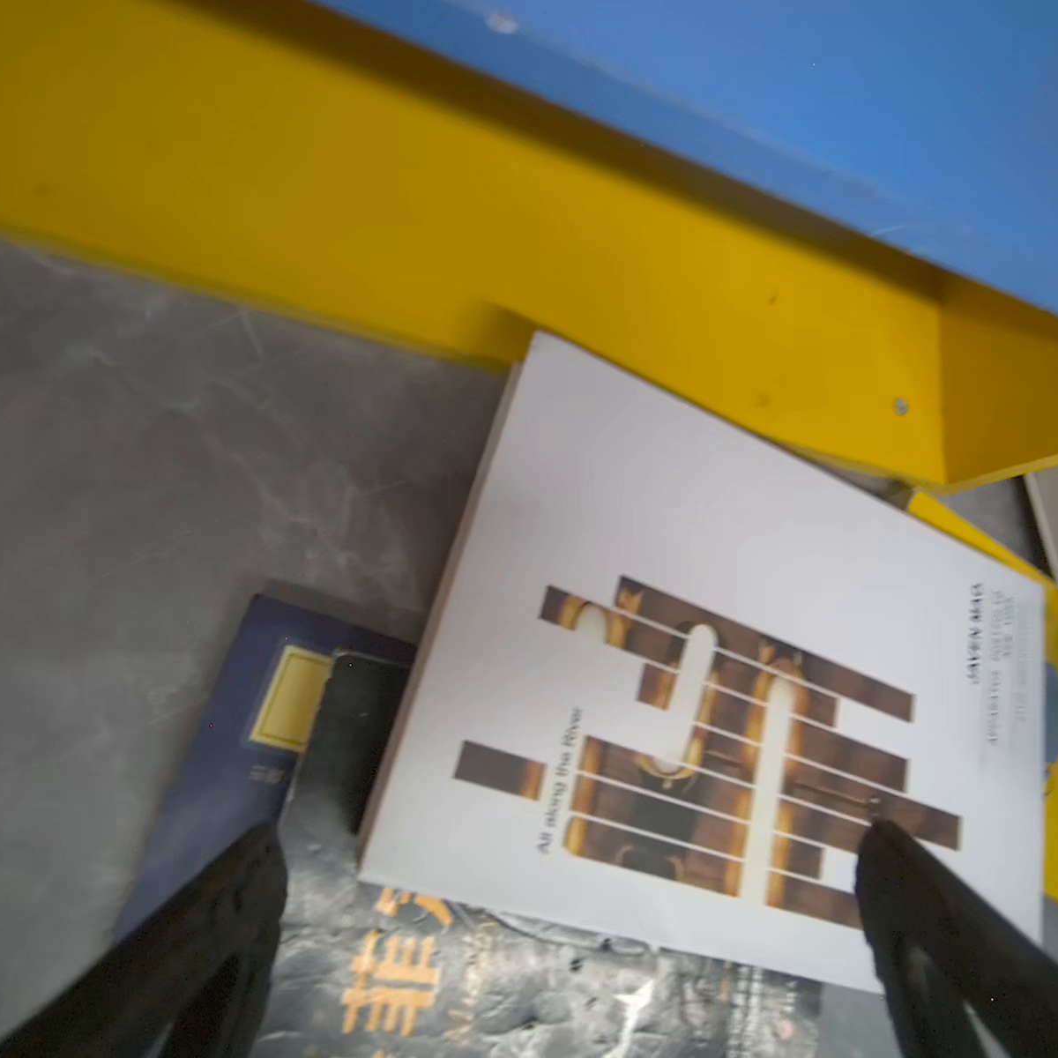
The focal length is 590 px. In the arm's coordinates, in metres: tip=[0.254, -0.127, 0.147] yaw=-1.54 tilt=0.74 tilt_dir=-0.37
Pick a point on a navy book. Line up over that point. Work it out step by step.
Navy book: pixel (262, 724)
Going straight down, the gripper lands at: (464, 764)
Error right in the picture ≈ -0.061 m
Error up in the picture ≈ 0.009 m
Picture right, in the arm's axes = (cos(yaw), sin(yaw)) = (cos(-1.54), sin(-1.54)) = (0.031, -1.000)
Picture up, in the arm's axes = (-sin(yaw), cos(yaw)) = (1.000, 0.031)
Move = error right × picture right + error up × picture up = -0.061 × (0.031, -1.000) + 0.009 × (1.000, 0.031) = (0.007, 0.061) m
Target = tip + move = (0.254, -0.127) + (0.007, 0.061) = (0.261, -0.066) m
Length of the move = √(0.007² + 0.061²) = 0.061 m
Lined up to begin with (within 0.02 m)? 0.061 ≥ 0.02, so no
